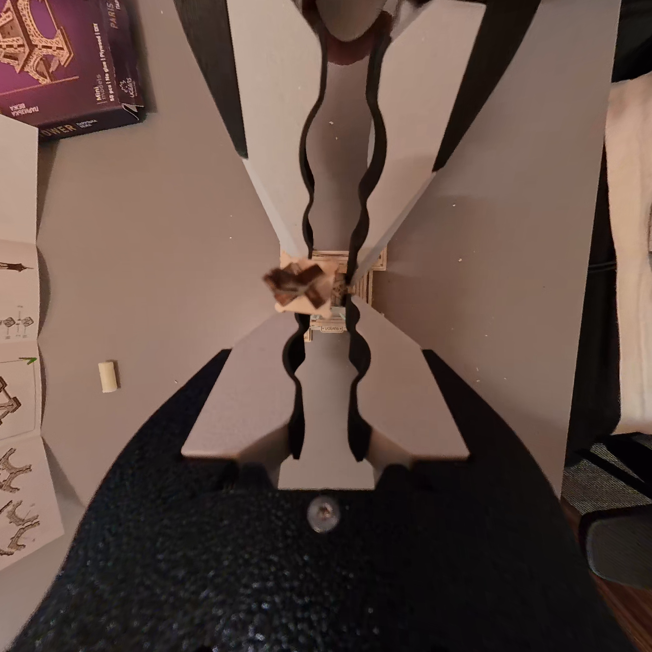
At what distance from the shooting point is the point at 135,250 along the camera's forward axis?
225 mm

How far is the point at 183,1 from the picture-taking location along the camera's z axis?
7.0 cm

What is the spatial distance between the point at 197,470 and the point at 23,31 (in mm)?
326

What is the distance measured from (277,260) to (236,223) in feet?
0.145

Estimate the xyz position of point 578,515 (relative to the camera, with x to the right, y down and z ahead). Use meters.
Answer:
(0.705, 0.530, 0.763)

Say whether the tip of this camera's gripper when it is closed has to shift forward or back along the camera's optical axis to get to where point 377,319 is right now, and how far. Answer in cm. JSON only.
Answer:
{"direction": "back", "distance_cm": 4.0}

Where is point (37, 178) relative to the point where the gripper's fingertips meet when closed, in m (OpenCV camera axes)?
(-0.232, -0.104, 0.067)

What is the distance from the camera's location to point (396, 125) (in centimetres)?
9.0

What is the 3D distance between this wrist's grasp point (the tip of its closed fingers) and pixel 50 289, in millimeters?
247

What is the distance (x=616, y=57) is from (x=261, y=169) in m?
0.466

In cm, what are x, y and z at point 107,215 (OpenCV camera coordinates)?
(-17.7, -9.0, 22.2)

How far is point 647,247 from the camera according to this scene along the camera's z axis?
24.9 centimetres

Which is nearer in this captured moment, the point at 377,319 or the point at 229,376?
the point at 229,376

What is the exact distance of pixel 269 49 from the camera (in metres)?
0.077

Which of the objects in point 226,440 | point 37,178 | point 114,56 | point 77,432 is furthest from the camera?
point 77,432

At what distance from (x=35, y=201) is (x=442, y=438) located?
1.068 feet

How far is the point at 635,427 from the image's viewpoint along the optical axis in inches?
11.72

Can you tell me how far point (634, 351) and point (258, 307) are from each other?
0.359 metres

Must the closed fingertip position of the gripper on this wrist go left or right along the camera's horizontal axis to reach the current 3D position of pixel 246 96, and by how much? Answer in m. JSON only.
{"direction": "left", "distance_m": 0.024}

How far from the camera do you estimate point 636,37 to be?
294 millimetres

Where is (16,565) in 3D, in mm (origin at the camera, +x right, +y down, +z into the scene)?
(-304, 235, 268)

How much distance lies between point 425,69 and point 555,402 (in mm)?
258

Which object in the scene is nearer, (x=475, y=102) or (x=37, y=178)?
(x=475, y=102)

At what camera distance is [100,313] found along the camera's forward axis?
233mm

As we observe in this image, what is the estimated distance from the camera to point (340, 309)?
0.490ft

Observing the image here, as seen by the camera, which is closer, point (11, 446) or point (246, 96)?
point (246, 96)

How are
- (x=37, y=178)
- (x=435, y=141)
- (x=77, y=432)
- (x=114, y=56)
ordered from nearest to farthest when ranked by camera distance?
(x=435, y=141)
(x=114, y=56)
(x=37, y=178)
(x=77, y=432)
